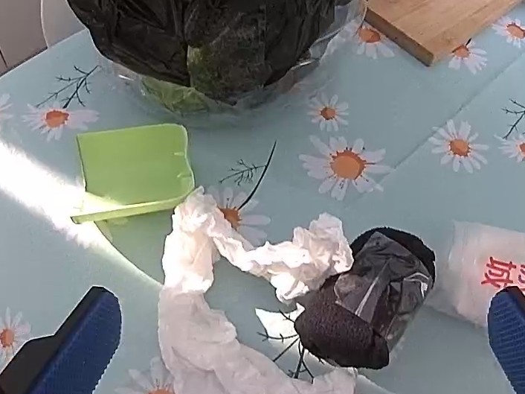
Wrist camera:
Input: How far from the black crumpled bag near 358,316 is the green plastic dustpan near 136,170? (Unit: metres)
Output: about 0.189 m
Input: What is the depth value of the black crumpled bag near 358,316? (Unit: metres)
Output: about 0.222 m
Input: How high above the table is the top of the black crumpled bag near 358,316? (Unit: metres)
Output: about 0.068 m
